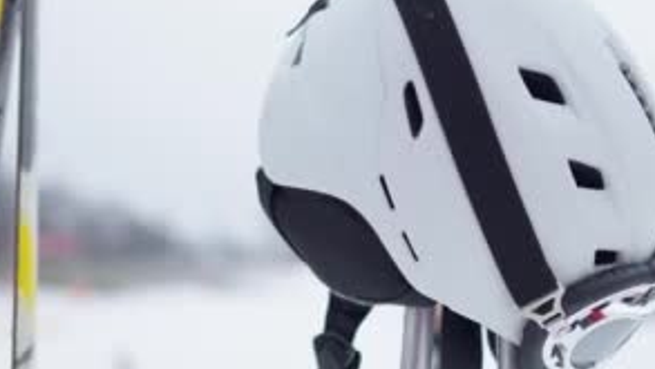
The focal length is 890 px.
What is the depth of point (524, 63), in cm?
49.3
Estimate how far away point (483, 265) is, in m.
0.474
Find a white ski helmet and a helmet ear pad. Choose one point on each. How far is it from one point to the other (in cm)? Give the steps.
White ski helmet: pixel (472, 150), depth: about 46.7 cm
Helmet ear pad: pixel (336, 244), depth: about 55.0 cm
Offset in the image plane: about 8.4 cm
Depth offset = 55.0 - 46.7 = 8.3 cm
Straight-line distance = sqrt(offset in the image plane^2 + depth offset^2) = sqrt(8.4^2 + 8.3^2) = 11.8 cm
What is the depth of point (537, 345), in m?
0.478
